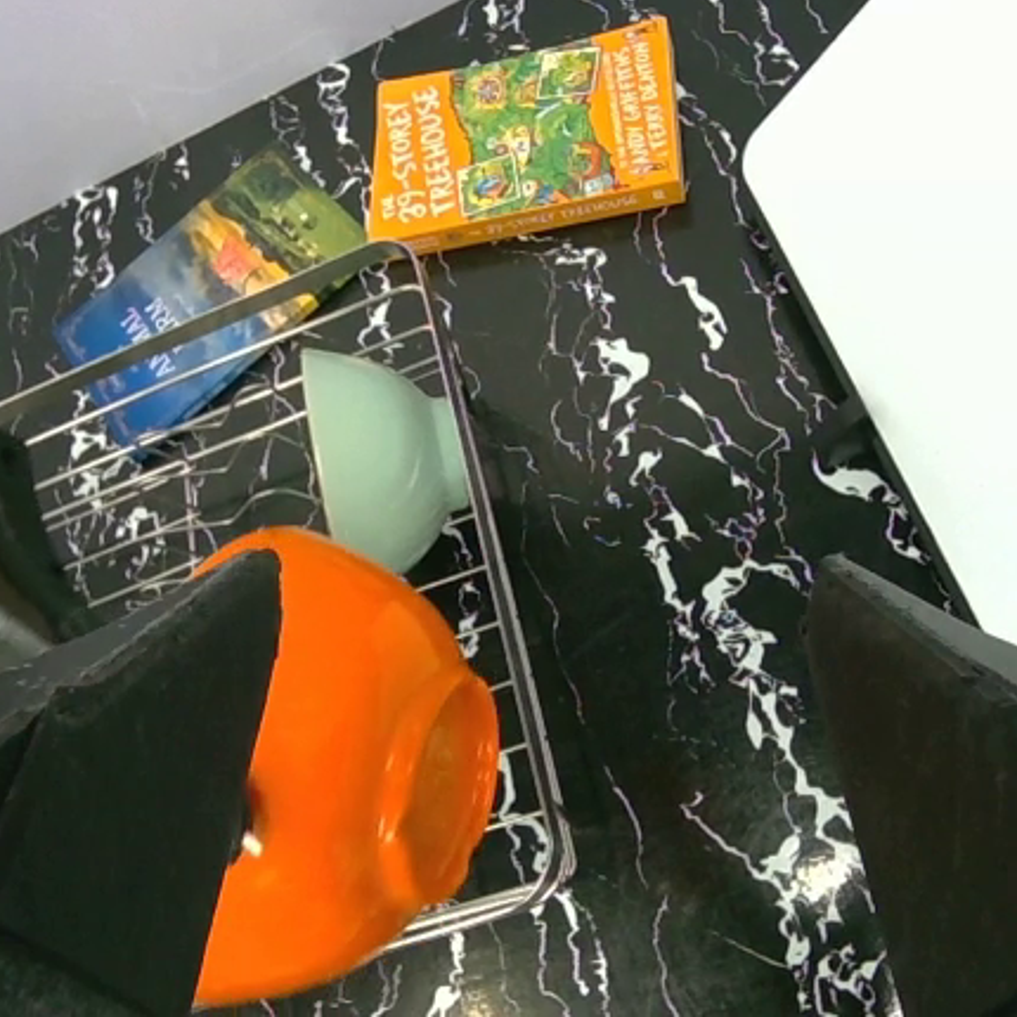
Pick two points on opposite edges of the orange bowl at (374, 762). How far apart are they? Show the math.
Physical span ~ 9.2 cm
Edges: (347, 971), (349, 553)
Span in pixels = sqrt((349 - 347)**2 + (971 - 553)**2) = 418 px
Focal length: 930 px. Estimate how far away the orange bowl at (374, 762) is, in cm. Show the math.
Distance from the camera = focal length * physical span / span in pixels = 930 * 9.2 / 418 = 20.5 cm
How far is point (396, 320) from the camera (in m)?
0.577
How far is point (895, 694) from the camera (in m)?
0.111
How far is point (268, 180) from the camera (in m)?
0.651
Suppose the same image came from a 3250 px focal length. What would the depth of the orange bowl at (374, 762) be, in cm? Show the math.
Distance from the camera = focal length * physical span / span in pixels = 3250 * 9.2 / 418 = 71.5 cm
